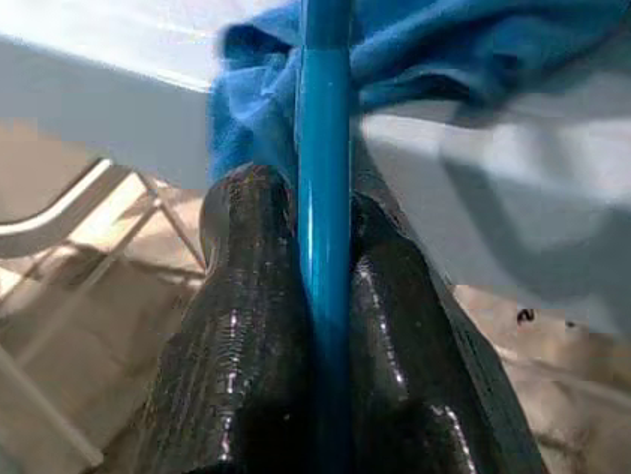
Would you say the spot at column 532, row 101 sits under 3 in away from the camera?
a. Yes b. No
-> b
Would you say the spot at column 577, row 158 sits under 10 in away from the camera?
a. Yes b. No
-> a
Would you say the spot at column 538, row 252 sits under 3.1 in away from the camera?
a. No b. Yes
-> a
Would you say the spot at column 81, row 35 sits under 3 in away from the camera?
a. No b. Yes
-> a
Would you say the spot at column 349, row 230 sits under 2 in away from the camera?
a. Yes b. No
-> b
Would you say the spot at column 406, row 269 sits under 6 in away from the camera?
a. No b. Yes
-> b
